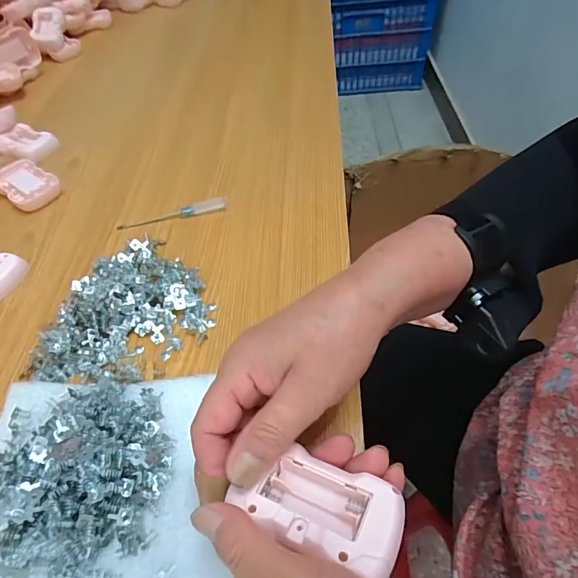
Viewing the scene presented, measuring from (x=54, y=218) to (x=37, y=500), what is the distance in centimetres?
32.4

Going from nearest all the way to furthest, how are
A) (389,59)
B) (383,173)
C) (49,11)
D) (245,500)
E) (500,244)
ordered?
(245,500) → (500,244) → (49,11) → (383,173) → (389,59)

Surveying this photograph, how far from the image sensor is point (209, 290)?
391 millimetres

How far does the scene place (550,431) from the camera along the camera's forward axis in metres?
0.260

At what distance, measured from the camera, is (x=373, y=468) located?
0.223 metres

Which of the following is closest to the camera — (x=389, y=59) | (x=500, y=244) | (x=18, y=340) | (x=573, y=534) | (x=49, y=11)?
(x=573, y=534)

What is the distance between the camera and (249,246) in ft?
1.404

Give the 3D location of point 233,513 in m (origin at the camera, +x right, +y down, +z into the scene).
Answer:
(-0.027, 0.108, 0.200)

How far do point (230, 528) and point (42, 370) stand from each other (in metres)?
0.233

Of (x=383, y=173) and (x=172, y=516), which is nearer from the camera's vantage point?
(x=172, y=516)

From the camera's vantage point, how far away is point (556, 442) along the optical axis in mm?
256

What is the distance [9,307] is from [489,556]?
17.60 inches

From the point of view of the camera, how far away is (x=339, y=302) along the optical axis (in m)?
0.232

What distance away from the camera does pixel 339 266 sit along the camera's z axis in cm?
41.7

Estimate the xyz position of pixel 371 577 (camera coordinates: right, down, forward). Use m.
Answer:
(0.036, 0.126, 0.183)

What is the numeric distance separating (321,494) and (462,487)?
21.1 centimetres

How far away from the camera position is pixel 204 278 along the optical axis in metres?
0.398

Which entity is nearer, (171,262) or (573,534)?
(573,534)

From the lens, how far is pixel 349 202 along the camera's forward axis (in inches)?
42.15

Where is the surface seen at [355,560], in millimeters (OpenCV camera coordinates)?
(30, 121, 187)

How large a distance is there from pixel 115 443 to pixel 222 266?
192 mm

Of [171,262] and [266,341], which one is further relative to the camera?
[171,262]

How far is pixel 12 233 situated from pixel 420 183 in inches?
35.00
